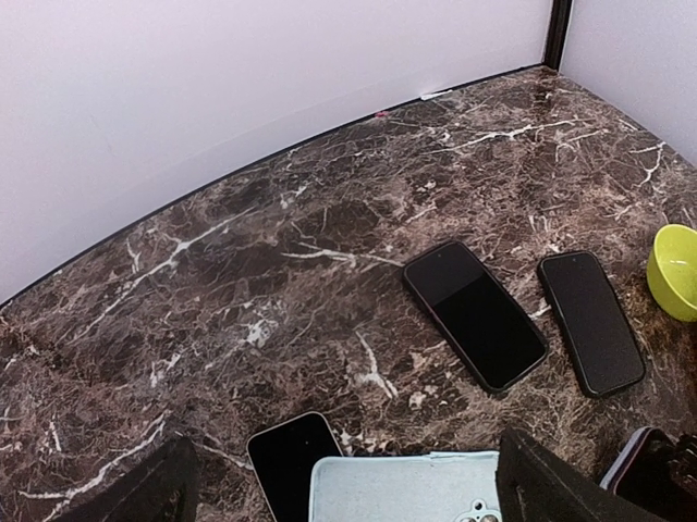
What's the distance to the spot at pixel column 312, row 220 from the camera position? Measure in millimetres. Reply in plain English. Measured from the camera, the spot at pixel column 312, row 220 is 423 millimetres away.
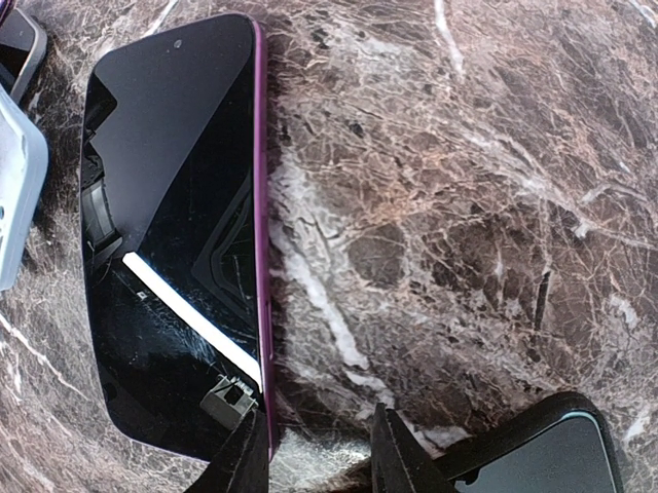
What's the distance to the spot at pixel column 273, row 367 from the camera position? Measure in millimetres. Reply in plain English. Measured from the camera, the spot at pixel column 273, row 367 is 102 millimetres away.
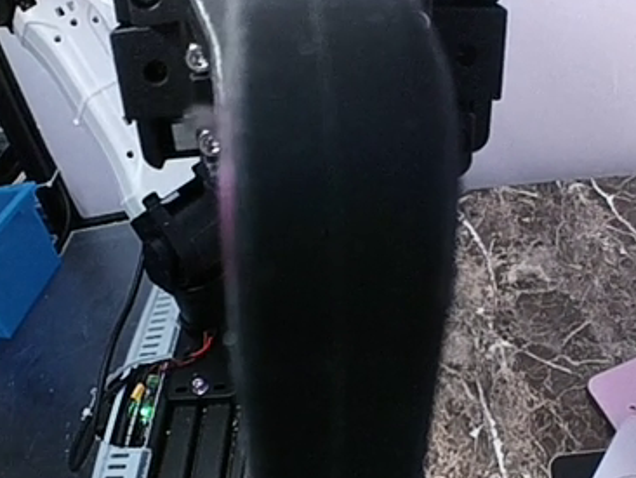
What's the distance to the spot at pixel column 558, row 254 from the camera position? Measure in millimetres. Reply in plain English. Measured from the camera, the spot at pixel column 558, row 254 is 534 millimetres away.
